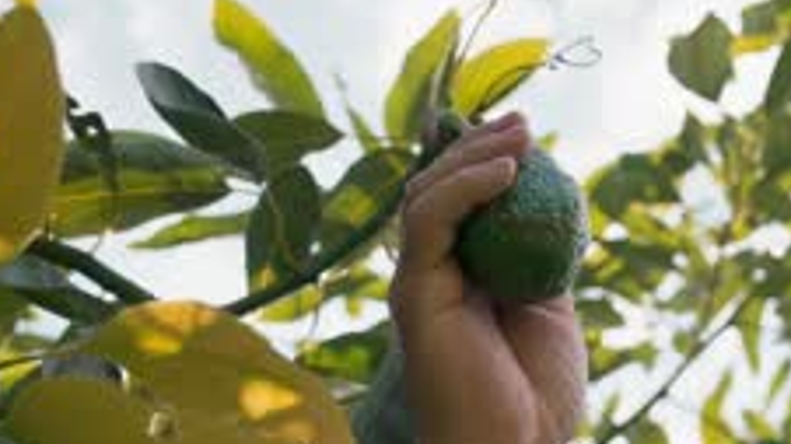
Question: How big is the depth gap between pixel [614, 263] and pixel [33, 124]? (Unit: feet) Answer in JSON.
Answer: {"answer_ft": 2.9}

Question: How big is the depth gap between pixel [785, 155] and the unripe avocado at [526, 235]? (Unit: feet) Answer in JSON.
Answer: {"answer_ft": 1.4}

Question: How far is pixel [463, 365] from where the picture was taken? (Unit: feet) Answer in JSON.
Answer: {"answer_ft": 4.5}

